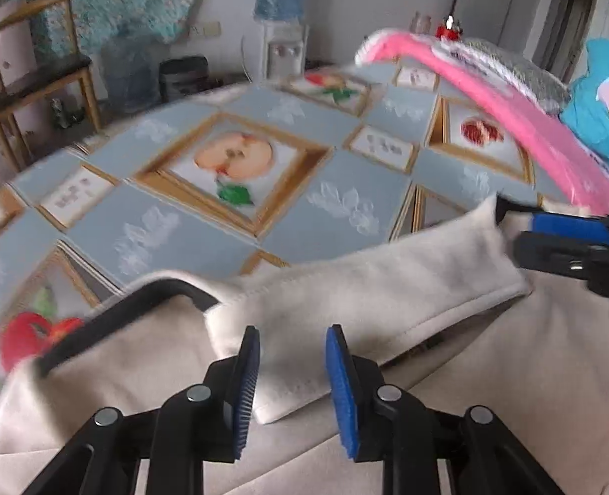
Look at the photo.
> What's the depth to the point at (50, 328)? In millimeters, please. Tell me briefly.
The depth at the point at (50, 328) is 136 mm.
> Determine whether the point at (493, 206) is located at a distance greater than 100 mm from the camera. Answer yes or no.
yes
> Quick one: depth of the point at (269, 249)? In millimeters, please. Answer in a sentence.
Relative to the camera, the point at (269, 249) sits at a depth of 197 mm.
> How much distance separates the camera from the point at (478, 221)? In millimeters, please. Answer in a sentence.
In this image, the depth of the point at (478, 221) is roughly 195 mm.
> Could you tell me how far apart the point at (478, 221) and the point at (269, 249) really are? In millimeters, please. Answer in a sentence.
The point at (478, 221) and the point at (269, 249) are 150 mm apart.
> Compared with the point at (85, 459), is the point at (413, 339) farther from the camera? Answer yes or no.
yes
